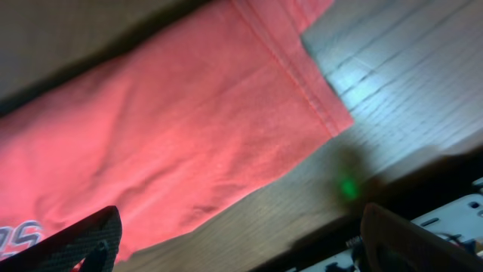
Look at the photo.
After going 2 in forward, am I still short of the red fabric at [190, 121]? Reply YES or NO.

YES

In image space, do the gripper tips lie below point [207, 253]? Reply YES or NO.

NO

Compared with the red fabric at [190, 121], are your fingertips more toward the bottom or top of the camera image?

bottom

